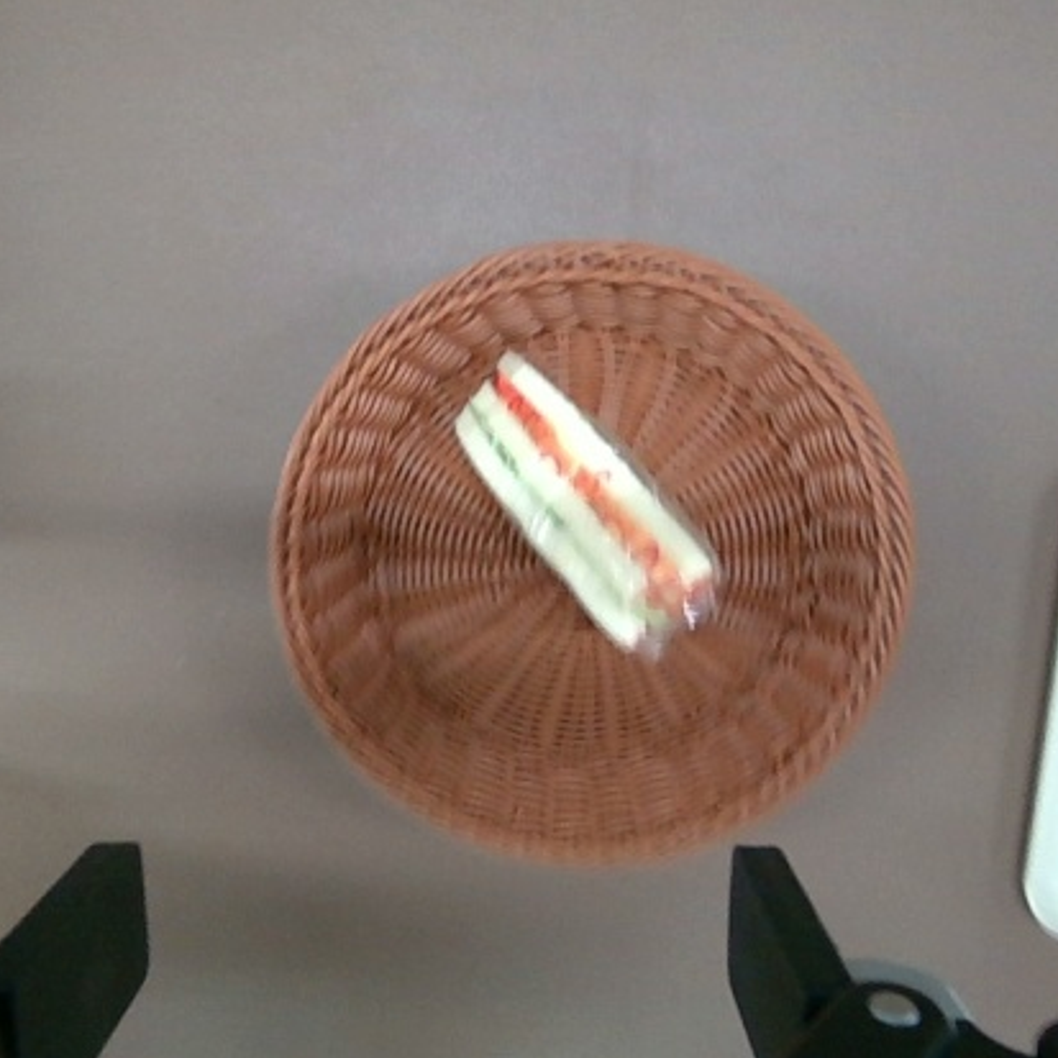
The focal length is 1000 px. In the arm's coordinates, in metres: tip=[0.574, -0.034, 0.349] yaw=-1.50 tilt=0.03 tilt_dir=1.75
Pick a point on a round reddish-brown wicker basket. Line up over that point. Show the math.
Round reddish-brown wicker basket: pixel (447, 657)
Where the gripper would land: (513, 534)
Offset right in the image ~ -0.036 m
Offset up in the image ~ -0.065 m
Image right, in the arm's axes = (cos(yaw), sin(yaw)) = (cos(-1.50), sin(-1.50)) = (0.071, -0.997)
Image up, in the arm's axes = (-sin(yaw), cos(yaw)) = (0.997, 0.071)
Move = offset right * image right + offset up * image up = -0.036 * (0.071, -0.997) + (-0.065) * (0.997, 0.071) = (-0.067, 0.031) m
New position = tip + move = (0.574, -0.034) + (-0.067, 0.031) = (0.507, -0.003) m
Distance to move = sqrt((-0.067)**2 + 0.031**2) = 0.074 m
Already lined up (within 0.02 m)? 0.074 >= 0.02, so no
